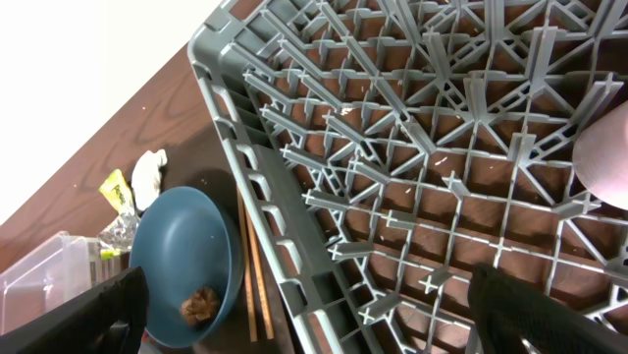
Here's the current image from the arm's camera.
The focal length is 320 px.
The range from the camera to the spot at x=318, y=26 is 403 millimetres.
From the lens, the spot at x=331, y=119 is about 287 millimetres away.
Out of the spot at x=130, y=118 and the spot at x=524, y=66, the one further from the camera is the spot at x=130, y=118.
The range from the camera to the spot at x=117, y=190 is 560 millimetres.
